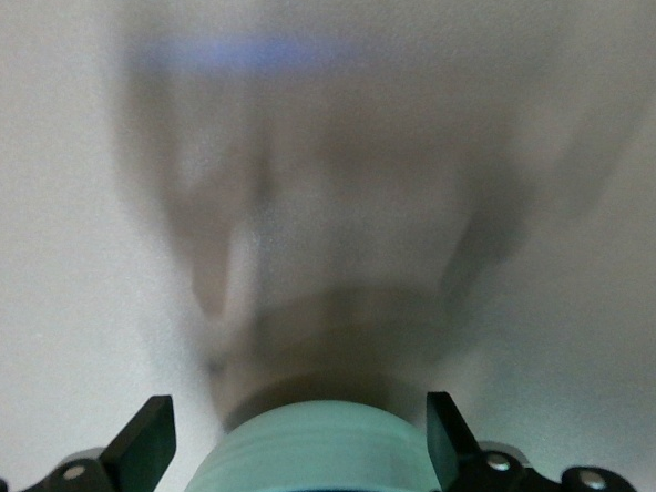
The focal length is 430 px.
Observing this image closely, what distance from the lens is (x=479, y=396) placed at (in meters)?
0.194

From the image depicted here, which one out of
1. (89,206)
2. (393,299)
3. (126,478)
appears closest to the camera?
(126,478)

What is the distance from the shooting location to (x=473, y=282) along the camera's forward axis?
0.160m

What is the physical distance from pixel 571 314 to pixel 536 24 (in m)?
0.110

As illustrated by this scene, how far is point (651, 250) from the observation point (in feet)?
0.503

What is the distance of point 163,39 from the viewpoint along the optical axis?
0.379 feet

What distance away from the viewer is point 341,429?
156 mm

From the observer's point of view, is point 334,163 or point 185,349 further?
point 185,349

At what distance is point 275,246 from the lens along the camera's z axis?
152 mm

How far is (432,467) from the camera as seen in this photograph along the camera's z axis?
0.152 m

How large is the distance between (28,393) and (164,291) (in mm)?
93

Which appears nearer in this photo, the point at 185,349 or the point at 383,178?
the point at 383,178

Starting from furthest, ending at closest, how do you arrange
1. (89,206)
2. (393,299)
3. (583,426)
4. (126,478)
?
(583,426) → (393,299) → (89,206) → (126,478)

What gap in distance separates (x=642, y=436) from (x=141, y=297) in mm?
243

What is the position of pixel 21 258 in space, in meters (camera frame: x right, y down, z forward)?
(-0.111, 0.005, 0.154)

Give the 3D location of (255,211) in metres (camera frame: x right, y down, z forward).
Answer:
(-0.024, -0.012, 0.145)

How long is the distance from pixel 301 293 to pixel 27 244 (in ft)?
0.325

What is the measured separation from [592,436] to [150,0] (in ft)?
0.845

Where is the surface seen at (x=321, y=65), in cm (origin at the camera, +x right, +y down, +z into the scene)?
(-0.2, -5.1, 12.0)

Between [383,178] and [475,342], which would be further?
[475,342]

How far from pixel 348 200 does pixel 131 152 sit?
2.76 inches

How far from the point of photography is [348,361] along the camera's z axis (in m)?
0.182

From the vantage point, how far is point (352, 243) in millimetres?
151
